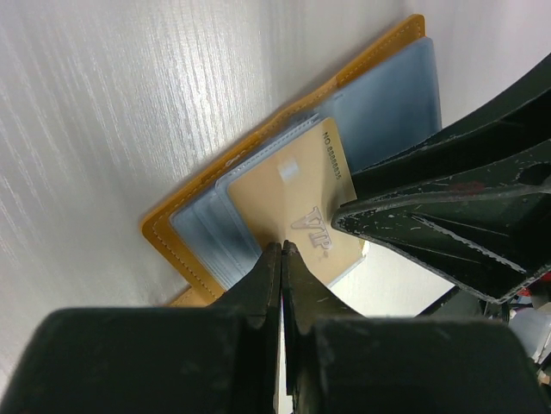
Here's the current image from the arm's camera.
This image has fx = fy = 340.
### Which side of the card holder located at (x=173, y=222) do I nudge, left or right, so it ends up farther from the middle of the image?
right

### Say the card holder located at (x=173, y=222) is blown leftward. Does it drift toward the edge or the middle of the image?
the edge

